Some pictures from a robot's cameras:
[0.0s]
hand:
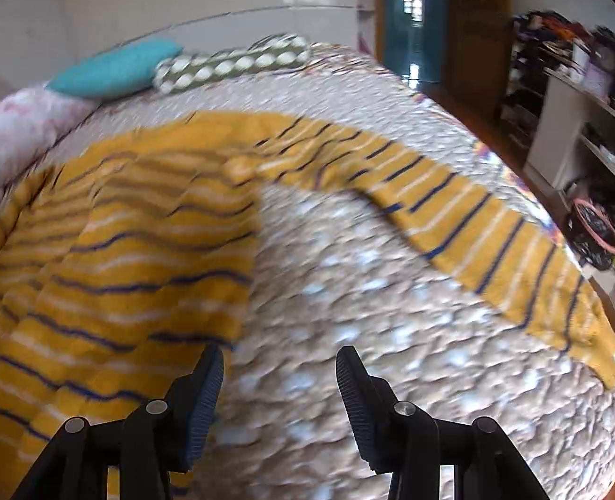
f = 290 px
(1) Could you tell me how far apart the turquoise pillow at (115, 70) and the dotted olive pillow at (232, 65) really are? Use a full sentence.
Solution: The straight-line distance between the turquoise pillow at (115, 70) and the dotted olive pillow at (232, 65) is 345 mm.
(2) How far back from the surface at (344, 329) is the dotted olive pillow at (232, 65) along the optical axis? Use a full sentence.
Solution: With the surface at (344, 329) set to zero depth, the dotted olive pillow at (232, 65) sits at 446 mm.
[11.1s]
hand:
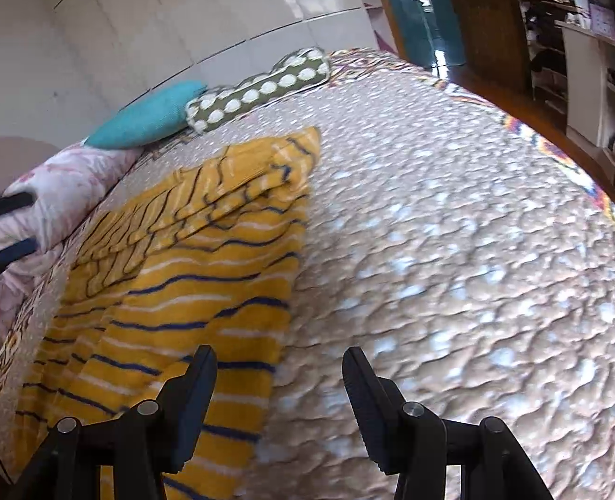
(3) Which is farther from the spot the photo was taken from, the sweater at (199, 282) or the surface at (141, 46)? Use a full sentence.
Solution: Comparing how far the sweater at (199, 282) and the surface at (141, 46) are from the camera, the farther is the surface at (141, 46).
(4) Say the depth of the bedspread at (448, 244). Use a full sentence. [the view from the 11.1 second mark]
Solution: The bedspread at (448, 244) is at a depth of 191 mm.
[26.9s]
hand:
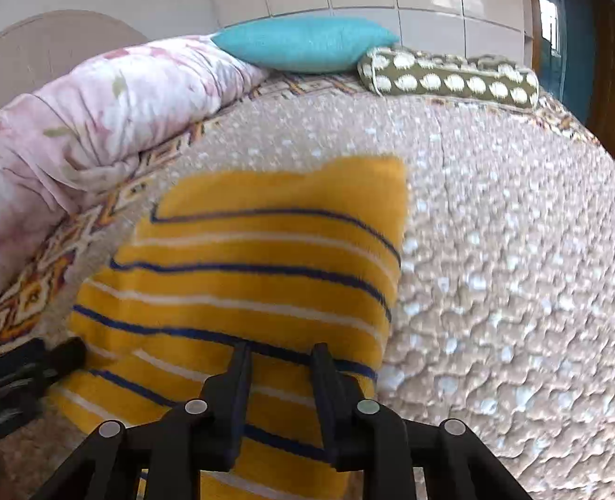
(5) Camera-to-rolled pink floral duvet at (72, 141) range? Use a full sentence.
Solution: From the lens, the rolled pink floral duvet at (72, 141) is about 314 mm away.
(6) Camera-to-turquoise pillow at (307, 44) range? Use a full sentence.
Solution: The turquoise pillow at (307, 44) sits 534 mm from the camera.
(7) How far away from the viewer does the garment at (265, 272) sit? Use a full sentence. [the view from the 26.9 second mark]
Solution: The camera is separated from the garment at (265, 272) by 149 mm.
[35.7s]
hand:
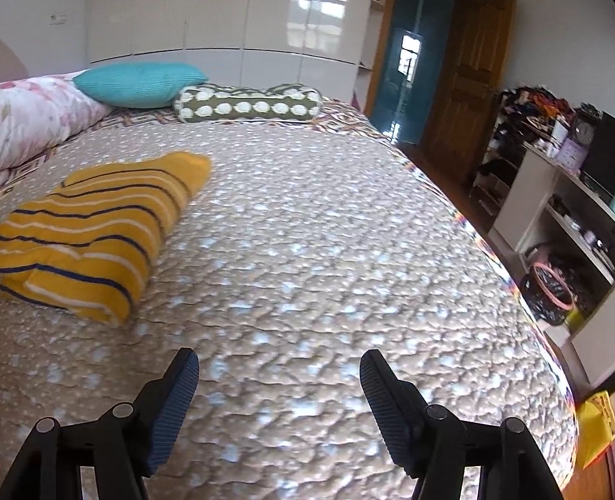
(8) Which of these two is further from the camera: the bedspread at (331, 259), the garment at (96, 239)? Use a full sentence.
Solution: Comparing the bedspread at (331, 259) with the garment at (96, 239), the object at greater depth is the bedspread.
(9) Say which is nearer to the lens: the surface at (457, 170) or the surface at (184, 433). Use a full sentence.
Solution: For the surface at (457, 170) versus the surface at (184, 433), closer to the camera is the surface at (184, 433).
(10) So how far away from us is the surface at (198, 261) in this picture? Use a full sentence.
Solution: Along the camera's viewing axis, the surface at (198, 261) is 269 mm out.
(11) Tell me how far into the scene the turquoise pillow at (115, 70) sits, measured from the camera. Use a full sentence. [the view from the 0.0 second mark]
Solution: Along the camera's viewing axis, the turquoise pillow at (115, 70) is 559 mm out.
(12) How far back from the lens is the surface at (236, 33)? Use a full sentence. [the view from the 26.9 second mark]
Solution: The distance between the camera and the surface at (236, 33) comes out to 511 mm.
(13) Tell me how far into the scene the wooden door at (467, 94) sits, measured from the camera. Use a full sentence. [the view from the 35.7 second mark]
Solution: The distance from the camera to the wooden door at (467, 94) is 2179 mm.
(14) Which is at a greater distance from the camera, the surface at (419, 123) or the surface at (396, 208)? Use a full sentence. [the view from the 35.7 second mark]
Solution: In terms of distance to the camera, between the surface at (419, 123) and the surface at (396, 208) the larger belongs to the surface at (419, 123).
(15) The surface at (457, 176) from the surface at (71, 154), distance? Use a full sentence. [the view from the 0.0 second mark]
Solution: In the real scene, the surface at (457, 176) and the surface at (71, 154) are separated by 677 mm, point to point.
